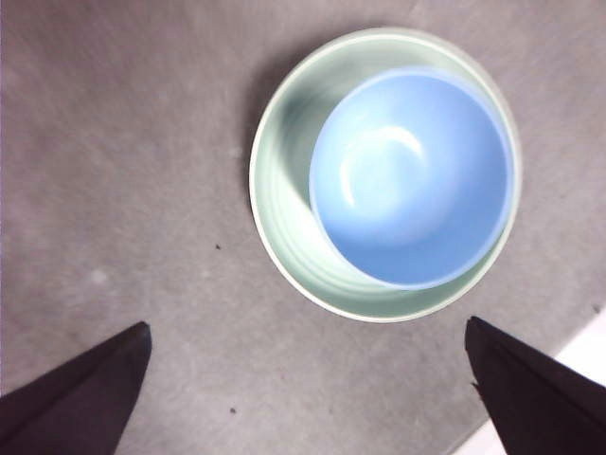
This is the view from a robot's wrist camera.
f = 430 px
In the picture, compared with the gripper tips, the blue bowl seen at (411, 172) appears higher.
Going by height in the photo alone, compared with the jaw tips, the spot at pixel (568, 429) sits lower.
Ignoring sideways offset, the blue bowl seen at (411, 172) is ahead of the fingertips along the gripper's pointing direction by 22.0 cm.
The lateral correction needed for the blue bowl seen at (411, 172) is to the right.
